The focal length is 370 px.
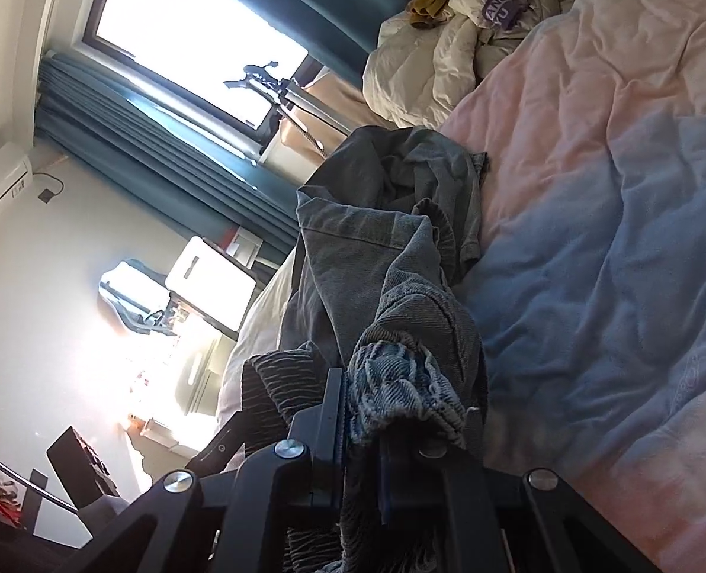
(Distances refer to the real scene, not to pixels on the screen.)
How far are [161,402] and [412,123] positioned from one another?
131.6 centimetres

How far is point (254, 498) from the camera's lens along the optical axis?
6.2 cm

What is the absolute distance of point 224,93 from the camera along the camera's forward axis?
1.598 meters

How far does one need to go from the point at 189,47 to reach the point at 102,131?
706 mm

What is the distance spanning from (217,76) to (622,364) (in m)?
1.949

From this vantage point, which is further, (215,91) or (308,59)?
(215,91)

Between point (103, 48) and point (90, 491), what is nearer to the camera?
point (90, 491)

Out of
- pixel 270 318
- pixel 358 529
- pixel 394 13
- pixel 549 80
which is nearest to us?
pixel 358 529

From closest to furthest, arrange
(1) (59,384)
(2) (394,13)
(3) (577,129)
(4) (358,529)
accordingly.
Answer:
1. (4) (358,529)
2. (3) (577,129)
3. (2) (394,13)
4. (1) (59,384)

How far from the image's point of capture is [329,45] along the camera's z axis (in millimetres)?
1196

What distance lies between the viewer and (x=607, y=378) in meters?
0.165

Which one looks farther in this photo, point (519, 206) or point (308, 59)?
point (308, 59)

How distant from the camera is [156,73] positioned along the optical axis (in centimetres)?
148.8

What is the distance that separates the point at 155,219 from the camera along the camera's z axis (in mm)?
1975

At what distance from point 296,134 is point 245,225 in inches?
27.35

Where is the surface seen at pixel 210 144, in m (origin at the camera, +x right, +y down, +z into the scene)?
(-0.721, -0.715, 1.637)

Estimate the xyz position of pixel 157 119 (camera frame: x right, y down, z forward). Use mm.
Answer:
(-987, -839, 1501)

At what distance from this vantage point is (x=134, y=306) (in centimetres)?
163.6

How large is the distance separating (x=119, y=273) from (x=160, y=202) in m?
0.495

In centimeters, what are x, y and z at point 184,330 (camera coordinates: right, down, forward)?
(-73.6, 19.1, 146.0)

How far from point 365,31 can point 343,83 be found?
0.840 ft

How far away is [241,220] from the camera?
1.928m

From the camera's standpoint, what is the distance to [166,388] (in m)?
1.264
